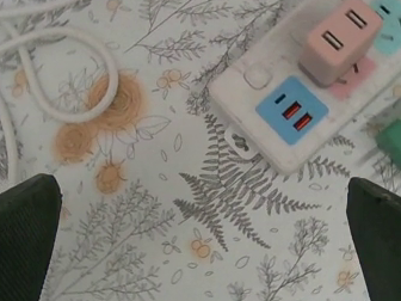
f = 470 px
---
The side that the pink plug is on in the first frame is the right.
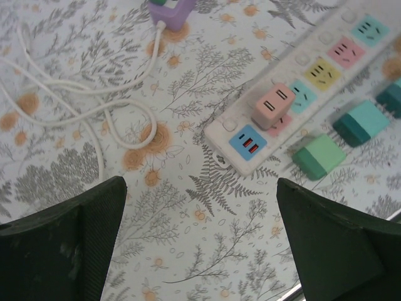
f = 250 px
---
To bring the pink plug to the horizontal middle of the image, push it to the left.
